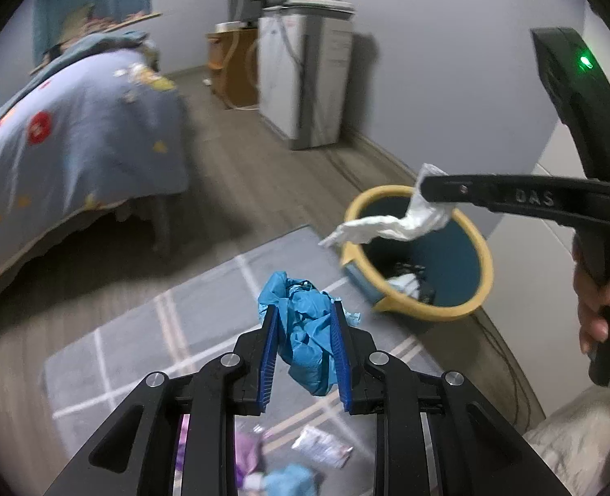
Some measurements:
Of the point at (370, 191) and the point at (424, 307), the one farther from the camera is the point at (370, 191).
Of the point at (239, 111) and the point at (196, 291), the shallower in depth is the point at (196, 291).
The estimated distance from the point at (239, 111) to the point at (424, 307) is 1417 mm.
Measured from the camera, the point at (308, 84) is 781 mm away.
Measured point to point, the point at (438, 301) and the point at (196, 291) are 451 mm apart.
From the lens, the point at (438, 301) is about 460 mm away.
